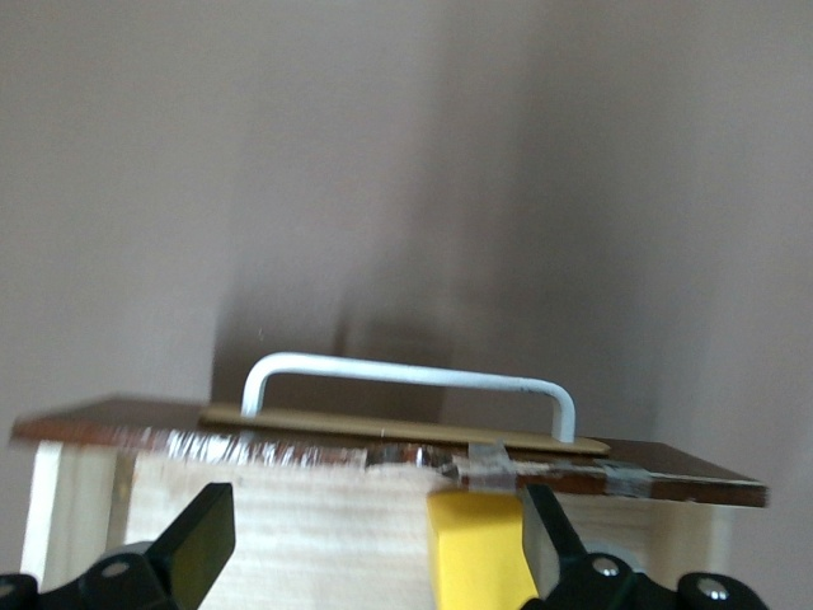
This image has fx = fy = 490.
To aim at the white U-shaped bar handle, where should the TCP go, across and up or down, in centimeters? 5.3 cm to the left / 2.9 cm up.
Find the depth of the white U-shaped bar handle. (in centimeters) 24.9 cm.
